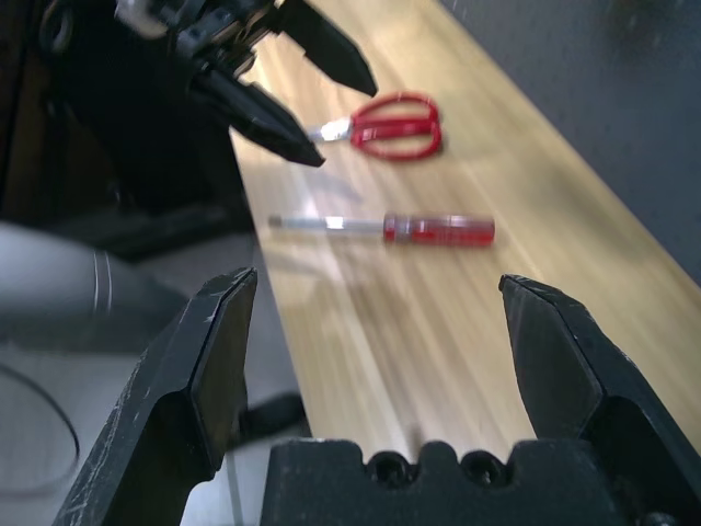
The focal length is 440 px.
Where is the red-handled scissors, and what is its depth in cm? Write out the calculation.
Pixel: (364, 128)
Edges: (321, 126), (439, 126)
Size in the image = 439 - 321 = 118 px
True size: about 11.6 cm
Distance = focal length * true size / size in the image = 440 * 11.6 / 118 = 43.3 cm
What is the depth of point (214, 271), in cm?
112.3
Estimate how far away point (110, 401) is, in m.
0.978
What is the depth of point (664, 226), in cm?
32.8
